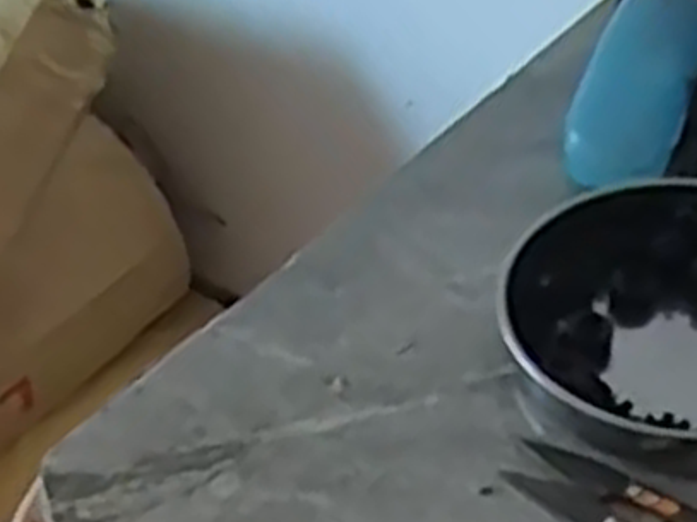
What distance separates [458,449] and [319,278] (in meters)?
0.12

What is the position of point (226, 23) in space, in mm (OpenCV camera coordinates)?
(-138, -272, 1522)

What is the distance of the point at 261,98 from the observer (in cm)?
159.1

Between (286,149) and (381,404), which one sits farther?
(286,149)

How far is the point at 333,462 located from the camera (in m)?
0.47

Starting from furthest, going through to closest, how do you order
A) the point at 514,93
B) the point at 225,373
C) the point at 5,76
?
the point at 5,76 > the point at 514,93 > the point at 225,373

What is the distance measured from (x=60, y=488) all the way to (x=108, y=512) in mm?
23

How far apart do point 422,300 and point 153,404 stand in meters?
0.12

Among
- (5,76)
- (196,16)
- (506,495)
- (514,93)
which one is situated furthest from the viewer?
(196,16)

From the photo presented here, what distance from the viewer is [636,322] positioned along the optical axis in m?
0.53

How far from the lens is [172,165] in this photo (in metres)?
1.61

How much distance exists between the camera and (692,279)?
514mm

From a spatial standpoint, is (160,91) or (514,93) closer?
(514,93)

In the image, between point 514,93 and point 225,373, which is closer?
point 225,373

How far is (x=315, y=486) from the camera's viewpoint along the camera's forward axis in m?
0.46

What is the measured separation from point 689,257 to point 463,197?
11.0cm

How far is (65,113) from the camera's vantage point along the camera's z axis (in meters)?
1.22

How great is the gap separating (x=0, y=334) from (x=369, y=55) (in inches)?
41.48

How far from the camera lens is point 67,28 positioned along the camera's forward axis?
1.19 metres

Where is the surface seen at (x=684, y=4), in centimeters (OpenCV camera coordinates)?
(17.4, -13.4, 67.2)

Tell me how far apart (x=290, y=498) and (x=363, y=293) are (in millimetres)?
111

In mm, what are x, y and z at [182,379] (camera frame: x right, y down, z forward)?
(-65, 46, 517)

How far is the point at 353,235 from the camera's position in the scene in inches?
22.30
